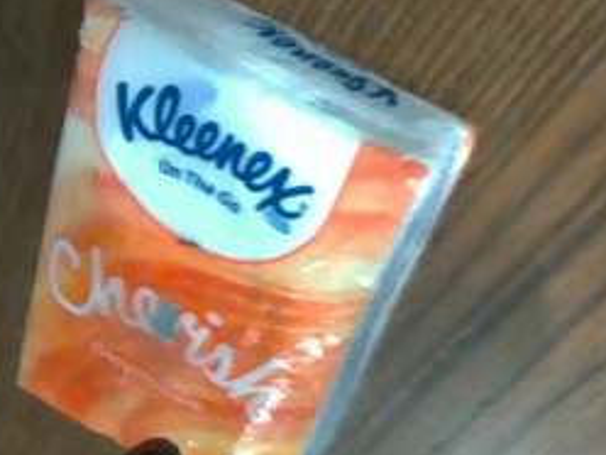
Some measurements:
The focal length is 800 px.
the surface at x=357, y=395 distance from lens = 0.159 metres.
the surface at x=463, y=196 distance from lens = 0.131 metres.
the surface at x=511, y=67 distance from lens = 0.118 metres.
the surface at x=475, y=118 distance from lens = 0.124 metres.
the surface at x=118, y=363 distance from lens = 0.135 metres.
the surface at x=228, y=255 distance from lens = 0.116 metres.
